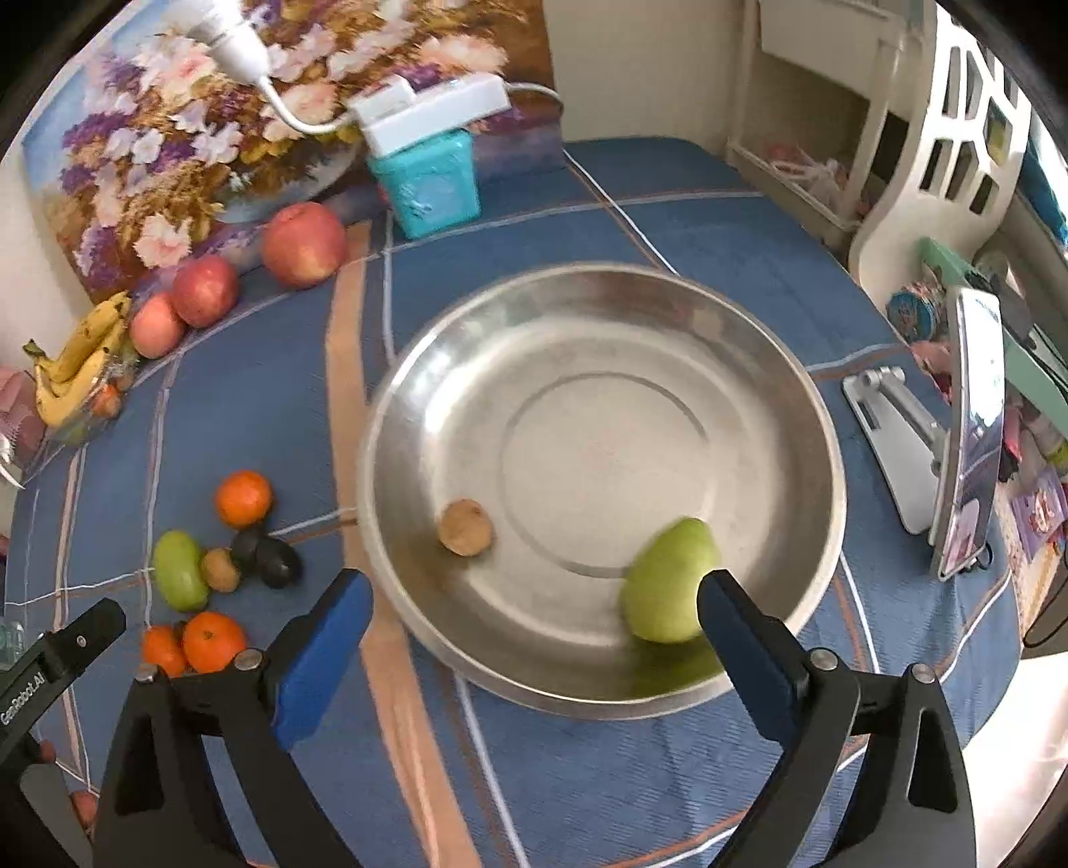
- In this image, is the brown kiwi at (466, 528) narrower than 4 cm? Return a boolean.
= True
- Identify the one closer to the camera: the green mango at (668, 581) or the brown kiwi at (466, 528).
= green mango
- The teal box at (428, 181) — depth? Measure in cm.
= 26.2
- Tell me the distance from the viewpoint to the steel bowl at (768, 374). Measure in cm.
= 19.5
